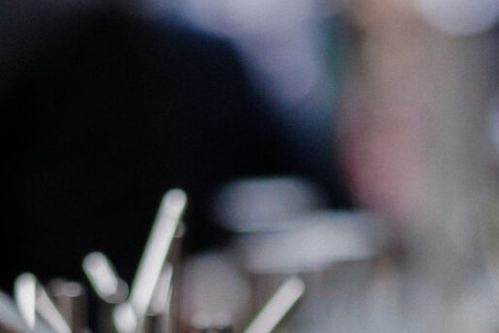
<question>What's the range from the camera to the metal straw at <157, 249>? Answer in feet. Answer in JSON.</question>
<answer>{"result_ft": 4.5}</answer>
